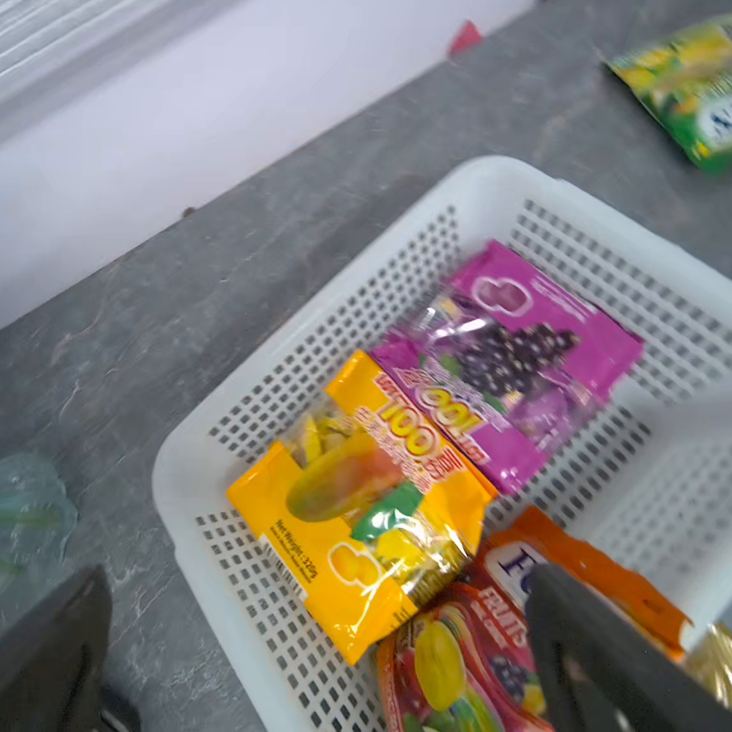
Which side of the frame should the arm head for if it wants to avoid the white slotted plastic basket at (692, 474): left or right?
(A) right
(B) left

(B) left

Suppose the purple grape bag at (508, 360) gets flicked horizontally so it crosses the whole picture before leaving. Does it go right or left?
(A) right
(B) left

(B) left

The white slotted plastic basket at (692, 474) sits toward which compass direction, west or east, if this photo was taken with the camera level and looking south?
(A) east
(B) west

(B) west

